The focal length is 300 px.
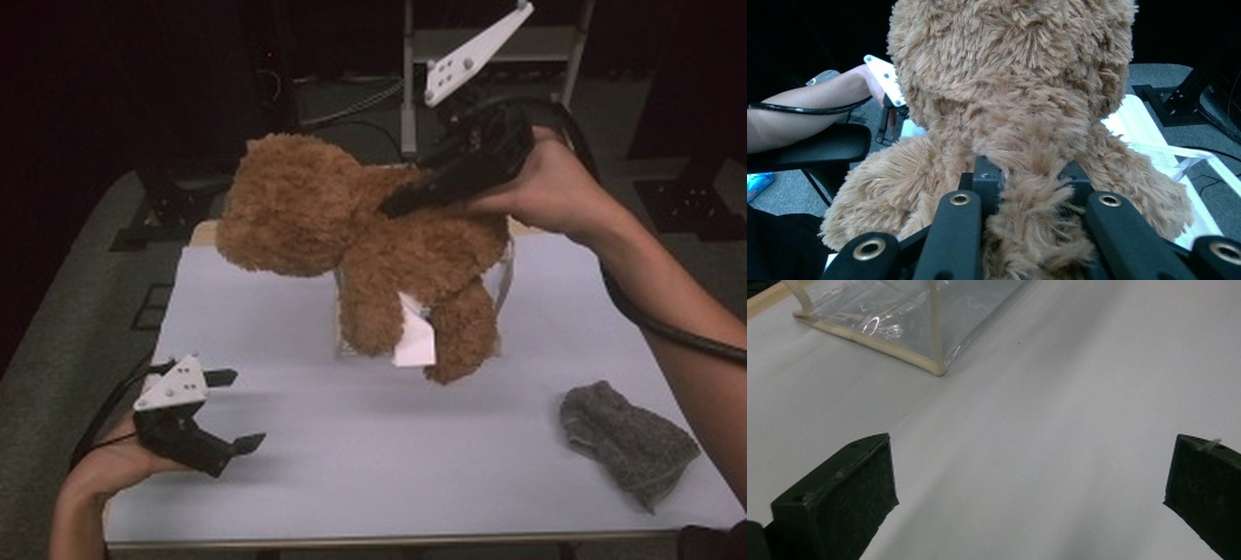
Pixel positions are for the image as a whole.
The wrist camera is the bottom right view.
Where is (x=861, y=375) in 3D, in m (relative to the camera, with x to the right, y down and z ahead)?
(-0.121, -0.041, 0.277)

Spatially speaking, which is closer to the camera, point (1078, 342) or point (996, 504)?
point (996, 504)

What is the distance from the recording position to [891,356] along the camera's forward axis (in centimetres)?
28.9

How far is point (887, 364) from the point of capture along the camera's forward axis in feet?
0.927

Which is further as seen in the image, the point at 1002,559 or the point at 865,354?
the point at 865,354

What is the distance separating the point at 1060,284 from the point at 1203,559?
29.8cm

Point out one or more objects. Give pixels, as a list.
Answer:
- clear bag [912,308]

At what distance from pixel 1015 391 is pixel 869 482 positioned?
7.29 inches

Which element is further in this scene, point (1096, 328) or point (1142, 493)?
point (1096, 328)

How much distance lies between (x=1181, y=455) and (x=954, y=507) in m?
0.144

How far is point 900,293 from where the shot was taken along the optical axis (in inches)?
13.98

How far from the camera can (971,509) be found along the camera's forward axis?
0.632 ft

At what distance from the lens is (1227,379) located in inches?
9.40

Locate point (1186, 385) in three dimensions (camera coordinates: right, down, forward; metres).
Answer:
(0.159, -0.029, 0.240)

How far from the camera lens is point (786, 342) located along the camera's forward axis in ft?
1.036

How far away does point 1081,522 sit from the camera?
182 millimetres

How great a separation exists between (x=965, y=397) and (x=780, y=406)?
161 mm

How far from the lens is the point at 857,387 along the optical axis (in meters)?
0.268
